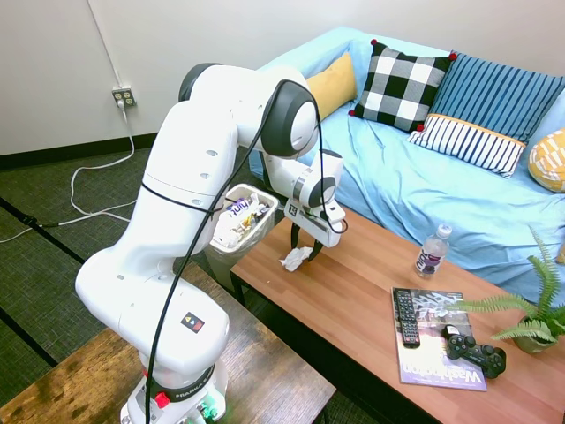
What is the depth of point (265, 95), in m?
0.462
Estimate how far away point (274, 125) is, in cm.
45.5
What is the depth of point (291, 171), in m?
0.863
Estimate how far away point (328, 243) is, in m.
0.971
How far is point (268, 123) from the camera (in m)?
0.457
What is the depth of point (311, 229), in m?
1.014
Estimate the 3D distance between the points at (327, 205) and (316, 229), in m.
0.083
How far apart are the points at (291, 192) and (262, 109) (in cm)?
41.9
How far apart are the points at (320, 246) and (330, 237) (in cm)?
7.3
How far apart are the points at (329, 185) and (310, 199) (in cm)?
5.9
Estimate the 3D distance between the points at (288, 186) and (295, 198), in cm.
3.5
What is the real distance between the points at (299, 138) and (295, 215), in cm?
59.5
